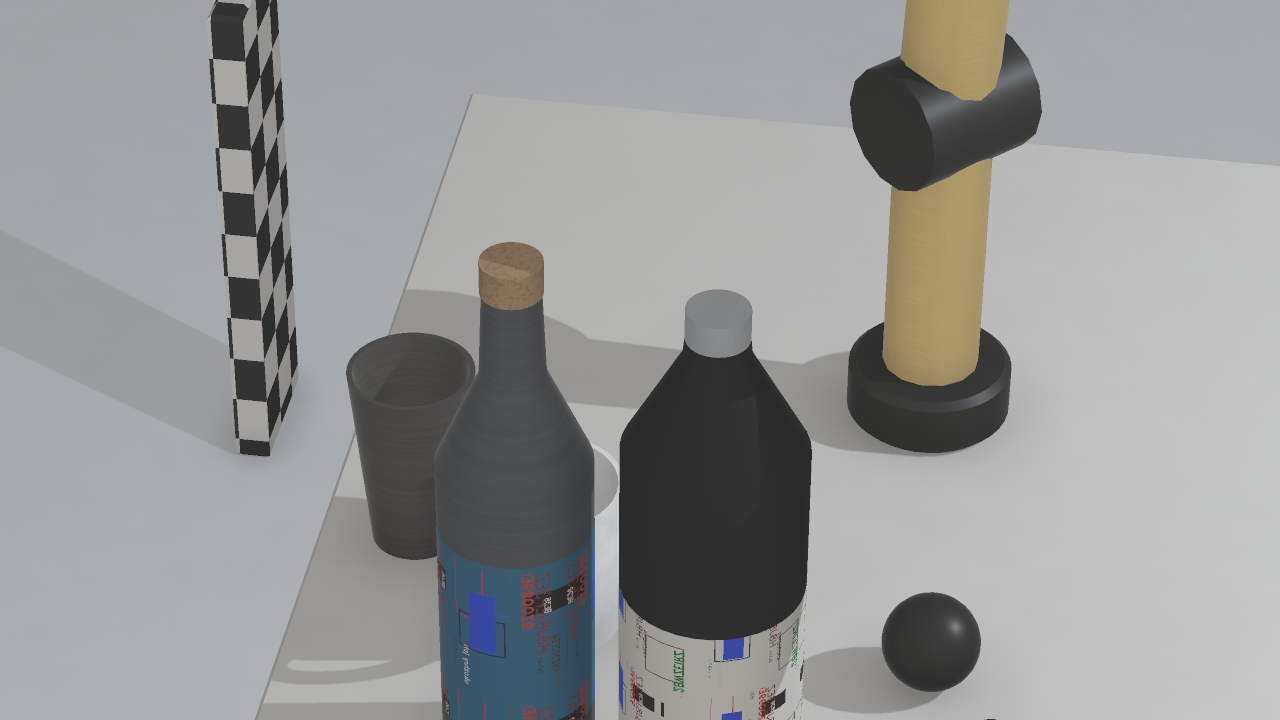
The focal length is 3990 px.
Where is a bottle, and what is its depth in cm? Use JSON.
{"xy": [713, 533], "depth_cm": 179.3}
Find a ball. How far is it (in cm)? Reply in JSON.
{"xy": [931, 642], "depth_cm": 200.4}
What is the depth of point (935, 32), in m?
2.051
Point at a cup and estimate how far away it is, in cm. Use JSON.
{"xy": [405, 431], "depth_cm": 205.7}
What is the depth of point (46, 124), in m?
4.012
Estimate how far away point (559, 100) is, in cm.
405.3
